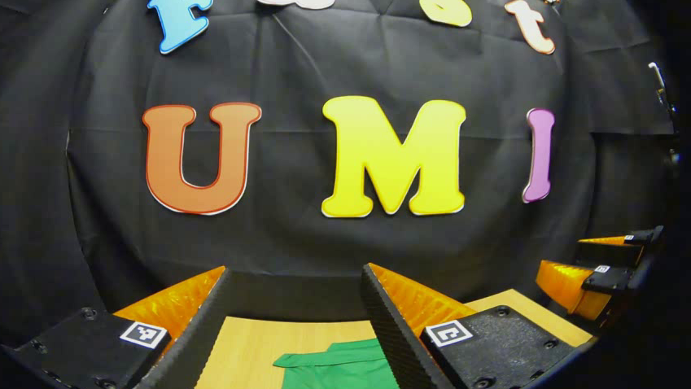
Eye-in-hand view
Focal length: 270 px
1. Tell me how far into the scene point <120, 155> sits, measured from the camera. Tell me briefly.
It's 44.2 cm away.
2. depth of point <151, 133>
Tell me briefly.
46.8 cm or so.
3. So how far away from us is point <365, 354> in this picture? Tell me briefly.
Close to 47.9 cm.
